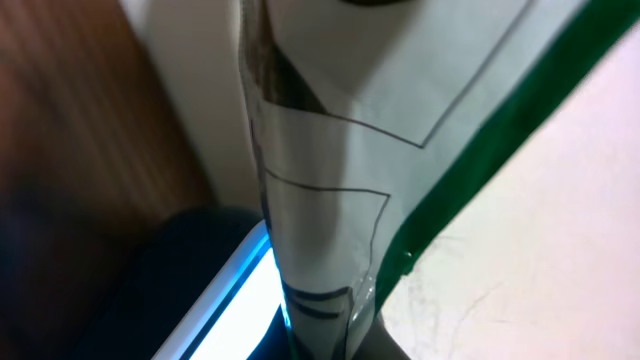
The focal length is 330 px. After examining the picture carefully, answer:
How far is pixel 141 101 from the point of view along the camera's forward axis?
18.8cm

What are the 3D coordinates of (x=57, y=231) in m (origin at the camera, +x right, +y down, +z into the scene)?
(-0.119, 0.024, 0.147)

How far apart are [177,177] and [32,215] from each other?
0.273 ft

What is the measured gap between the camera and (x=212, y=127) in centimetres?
21.9

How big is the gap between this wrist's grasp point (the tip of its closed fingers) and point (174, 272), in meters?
0.09

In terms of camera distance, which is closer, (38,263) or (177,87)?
(38,263)

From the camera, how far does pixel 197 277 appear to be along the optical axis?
150 mm

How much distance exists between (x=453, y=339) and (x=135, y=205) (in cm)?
25.4

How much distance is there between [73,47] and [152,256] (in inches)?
4.31

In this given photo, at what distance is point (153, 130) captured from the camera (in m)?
0.20

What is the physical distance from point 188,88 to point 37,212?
10.3cm

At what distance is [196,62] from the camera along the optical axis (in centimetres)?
18.5

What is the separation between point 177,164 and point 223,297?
0.11 meters

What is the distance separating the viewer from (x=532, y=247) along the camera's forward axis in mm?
194

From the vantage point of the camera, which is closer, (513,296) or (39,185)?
(39,185)

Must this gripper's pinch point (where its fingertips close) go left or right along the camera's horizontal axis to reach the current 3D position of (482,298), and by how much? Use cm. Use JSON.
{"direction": "right", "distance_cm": 11.7}

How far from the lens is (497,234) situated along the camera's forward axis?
19.6 cm

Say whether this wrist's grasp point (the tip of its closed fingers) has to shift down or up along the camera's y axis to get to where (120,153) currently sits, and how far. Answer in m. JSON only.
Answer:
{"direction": "up", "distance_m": 0.049}

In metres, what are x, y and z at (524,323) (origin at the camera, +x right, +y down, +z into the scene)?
(0.147, 0.103, 0.228)

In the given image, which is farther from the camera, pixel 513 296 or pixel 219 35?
pixel 513 296

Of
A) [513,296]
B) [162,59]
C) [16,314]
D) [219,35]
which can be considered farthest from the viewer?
[513,296]

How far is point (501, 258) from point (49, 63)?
266 millimetres

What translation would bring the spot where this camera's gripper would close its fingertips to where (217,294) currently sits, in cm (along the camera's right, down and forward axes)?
(-4.2, 1.4, 4.1)

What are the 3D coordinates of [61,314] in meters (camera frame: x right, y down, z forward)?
(-0.118, 0.063, 0.148)

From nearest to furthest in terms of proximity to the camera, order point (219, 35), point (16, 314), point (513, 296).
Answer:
point (16, 314) → point (219, 35) → point (513, 296)

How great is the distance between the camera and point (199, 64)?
186 mm

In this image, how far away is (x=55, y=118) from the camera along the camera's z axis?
14.6 cm
